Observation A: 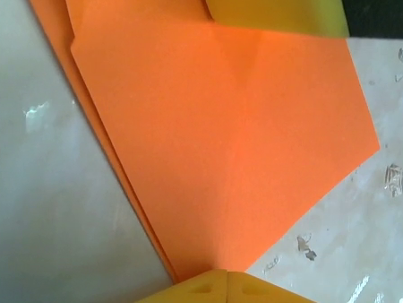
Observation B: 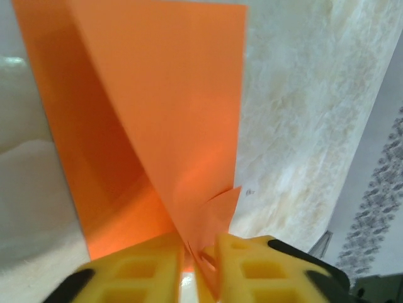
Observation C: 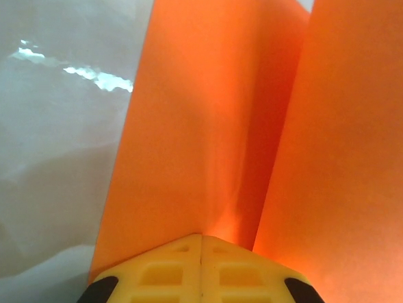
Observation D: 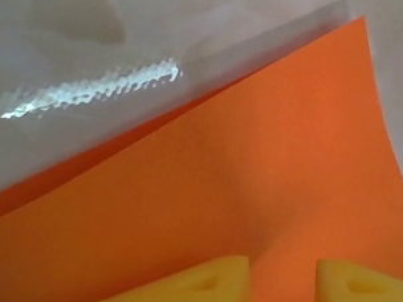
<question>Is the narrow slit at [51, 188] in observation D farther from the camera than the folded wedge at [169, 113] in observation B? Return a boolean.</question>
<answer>False</answer>
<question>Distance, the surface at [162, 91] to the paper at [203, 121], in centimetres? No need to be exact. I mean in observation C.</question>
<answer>2 cm</answer>
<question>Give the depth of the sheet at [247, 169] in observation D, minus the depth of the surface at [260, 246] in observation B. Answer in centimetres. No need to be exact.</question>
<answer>2 cm</answer>
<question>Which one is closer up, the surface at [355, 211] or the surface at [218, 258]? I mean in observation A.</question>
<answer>The surface at [218, 258]</answer>
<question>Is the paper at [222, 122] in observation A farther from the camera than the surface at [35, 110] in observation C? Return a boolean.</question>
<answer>True</answer>
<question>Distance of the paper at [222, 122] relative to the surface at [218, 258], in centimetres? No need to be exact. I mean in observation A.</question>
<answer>4 cm</answer>
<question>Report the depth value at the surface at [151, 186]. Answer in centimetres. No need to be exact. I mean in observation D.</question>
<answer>9 cm</answer>
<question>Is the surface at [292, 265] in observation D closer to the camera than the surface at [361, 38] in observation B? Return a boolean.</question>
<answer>True</answer>
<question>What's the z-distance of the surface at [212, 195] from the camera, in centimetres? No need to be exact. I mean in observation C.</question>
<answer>9 cm</answer>
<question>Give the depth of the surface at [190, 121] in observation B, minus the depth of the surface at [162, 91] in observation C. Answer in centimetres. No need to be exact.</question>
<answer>5 cm</answer>
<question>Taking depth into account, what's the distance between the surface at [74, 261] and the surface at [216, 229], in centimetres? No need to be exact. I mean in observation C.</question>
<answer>5 cm</answer>
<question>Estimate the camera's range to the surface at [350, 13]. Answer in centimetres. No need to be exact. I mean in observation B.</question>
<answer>23 cm</answer>
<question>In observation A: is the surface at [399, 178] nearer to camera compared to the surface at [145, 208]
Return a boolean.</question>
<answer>False</answer>
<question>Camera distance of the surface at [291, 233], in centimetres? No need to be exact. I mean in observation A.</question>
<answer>11 cm</answer>
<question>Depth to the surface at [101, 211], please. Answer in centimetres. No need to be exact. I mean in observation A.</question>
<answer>8 cm</answer>
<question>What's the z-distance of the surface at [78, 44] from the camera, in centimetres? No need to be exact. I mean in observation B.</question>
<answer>7 cm</answer>
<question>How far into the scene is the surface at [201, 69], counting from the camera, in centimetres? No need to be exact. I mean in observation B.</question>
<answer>11 cm</answer>
